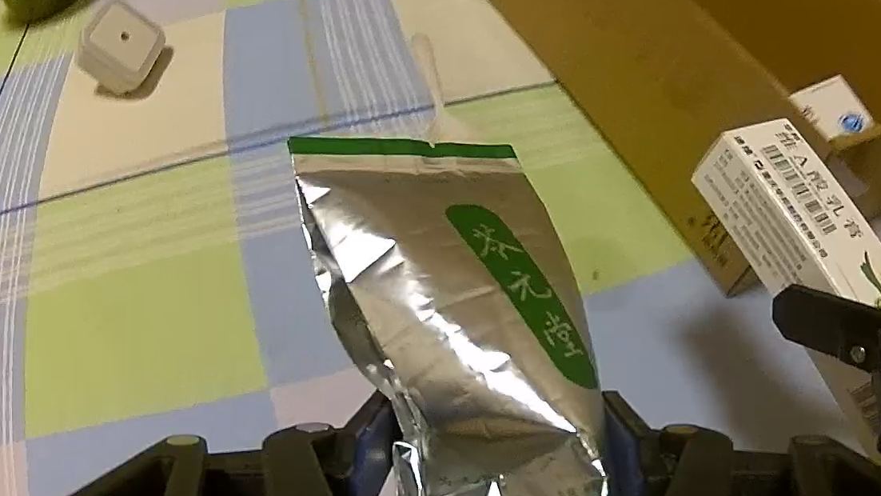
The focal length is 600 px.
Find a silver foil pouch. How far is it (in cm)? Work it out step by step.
Location: (438, 256)
Edges: (364, 372), (583, 316)
Size in pixels = √((583 - 364)² + (372 - 316)²) = 226 px
Actual size ≈ 5.4 cm
Depth = focal length · actual size / size in pixels = 600 · 5.4 / 226 = 14.3 cm
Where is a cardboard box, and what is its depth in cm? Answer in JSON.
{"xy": [673, 6], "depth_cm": 29.3}
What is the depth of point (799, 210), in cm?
18.0
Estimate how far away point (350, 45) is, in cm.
43.4
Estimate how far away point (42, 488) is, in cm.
21.8
